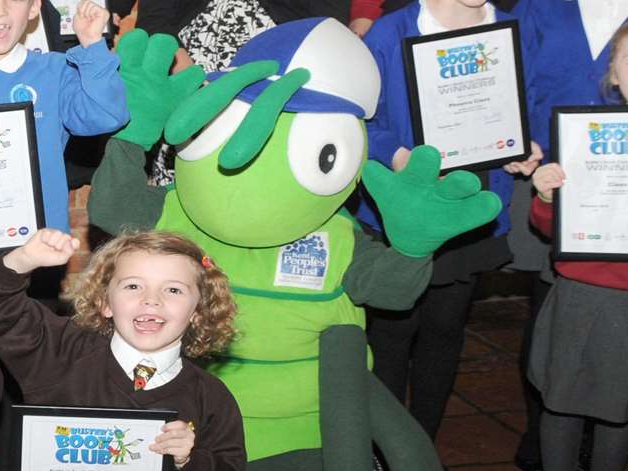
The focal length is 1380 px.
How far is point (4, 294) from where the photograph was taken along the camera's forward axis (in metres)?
2.97

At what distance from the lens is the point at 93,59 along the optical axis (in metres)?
3.42

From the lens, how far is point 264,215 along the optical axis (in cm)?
358

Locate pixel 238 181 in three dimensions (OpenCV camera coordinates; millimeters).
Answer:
(-196, -139, 3554)

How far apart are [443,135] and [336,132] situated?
54cm

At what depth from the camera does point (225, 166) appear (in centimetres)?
346

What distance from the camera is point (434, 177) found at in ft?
11.6

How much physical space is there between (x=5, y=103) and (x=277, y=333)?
97 centimetres

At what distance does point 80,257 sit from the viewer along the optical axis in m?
5.99

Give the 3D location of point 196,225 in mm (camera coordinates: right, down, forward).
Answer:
(-317, -27, 3711)

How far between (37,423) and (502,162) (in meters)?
1.72

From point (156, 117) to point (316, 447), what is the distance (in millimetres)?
1049

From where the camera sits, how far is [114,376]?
124 inches

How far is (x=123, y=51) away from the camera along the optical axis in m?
3.53

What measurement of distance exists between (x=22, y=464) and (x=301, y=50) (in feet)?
4.38

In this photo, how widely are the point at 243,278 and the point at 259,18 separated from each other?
1.03m

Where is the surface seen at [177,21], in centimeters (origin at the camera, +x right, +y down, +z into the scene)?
(-44, -70, 447)

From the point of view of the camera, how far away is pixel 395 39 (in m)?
4.12
